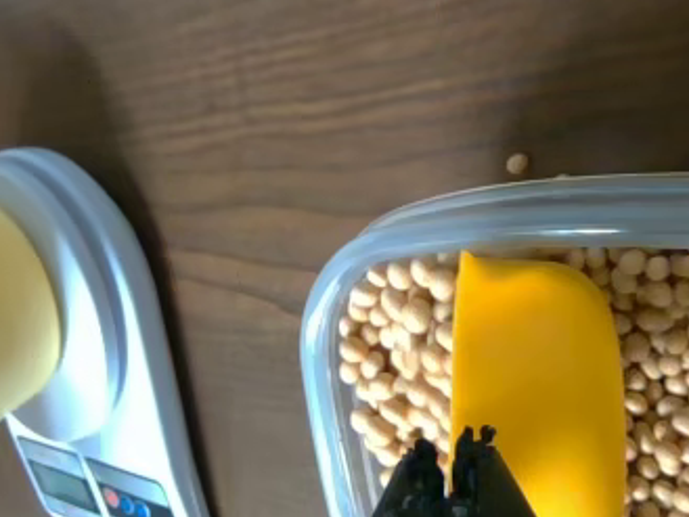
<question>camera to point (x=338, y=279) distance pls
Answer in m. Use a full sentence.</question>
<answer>The depth of point (x=338, y=279) is 0.162 m.</answer>
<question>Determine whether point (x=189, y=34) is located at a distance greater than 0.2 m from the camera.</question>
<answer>yes</answer>
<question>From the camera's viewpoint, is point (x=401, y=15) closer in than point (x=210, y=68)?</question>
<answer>yes</answer>
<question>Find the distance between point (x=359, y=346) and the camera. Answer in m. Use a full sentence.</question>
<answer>The distance from the camera to point (x=359, y=346) is 0.173 m.</answer>
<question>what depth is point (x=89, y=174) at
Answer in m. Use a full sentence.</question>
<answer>Point (x=89, y=174) is at a depth of 0.350 m.</answer>
